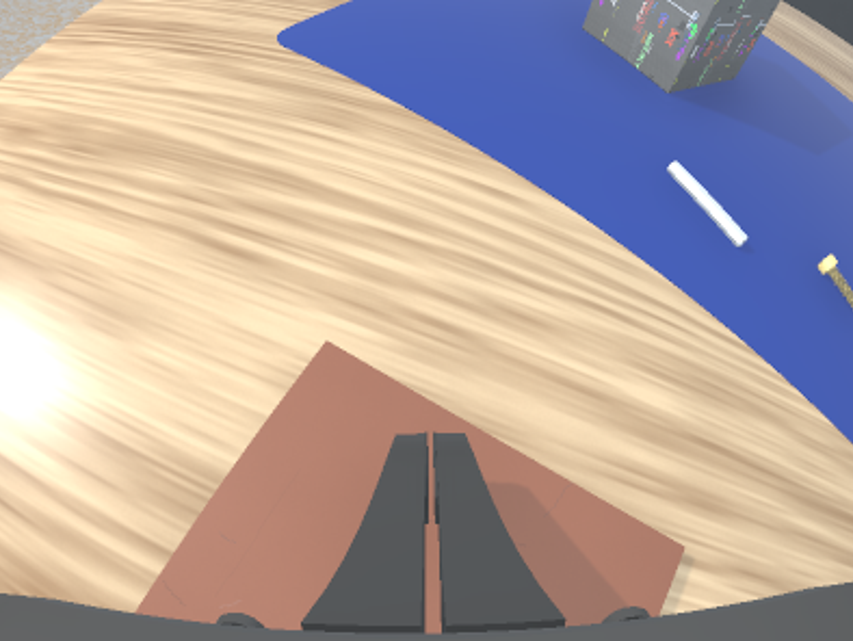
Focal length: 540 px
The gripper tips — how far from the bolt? 19.4 centimetres
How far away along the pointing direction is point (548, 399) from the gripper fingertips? 2.9 centimetres
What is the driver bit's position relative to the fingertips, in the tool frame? right: 11.0 centimetres / up: 5.3 centimetres / forward: 9.4 centimetres
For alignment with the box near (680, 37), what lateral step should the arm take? right: 11.9 centimetres
